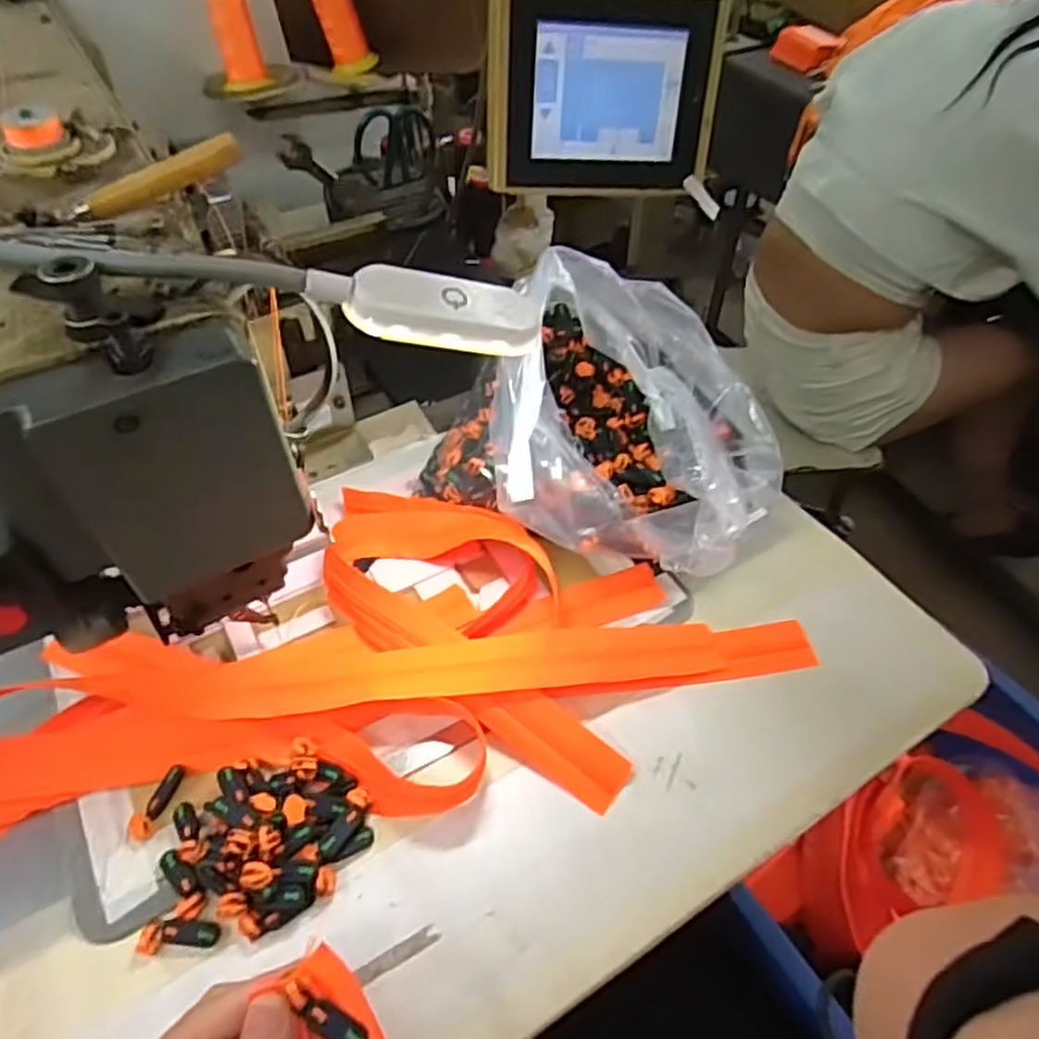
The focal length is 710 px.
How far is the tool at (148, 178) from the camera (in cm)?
30.7
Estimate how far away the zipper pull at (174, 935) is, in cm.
33.7
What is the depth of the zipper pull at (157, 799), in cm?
37.6
